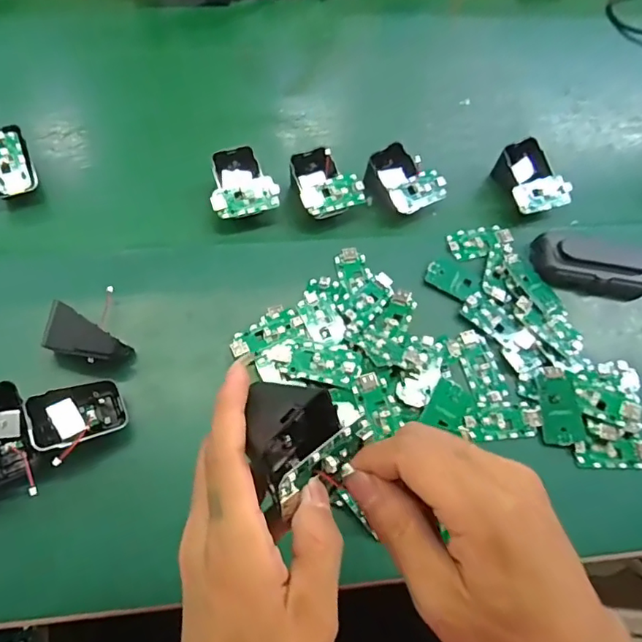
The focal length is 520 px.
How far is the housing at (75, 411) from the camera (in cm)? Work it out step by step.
Opposite edges: (27, 428), (123, 401)
True size ≈ 7.6 cm
Size in pixels = sqrt((123 - 27)^2 + (428 - 401)^2) = 100 px
Distance = focal length * true size / size in pixels = 520 * 7.6 / 100 = 39.5 cm
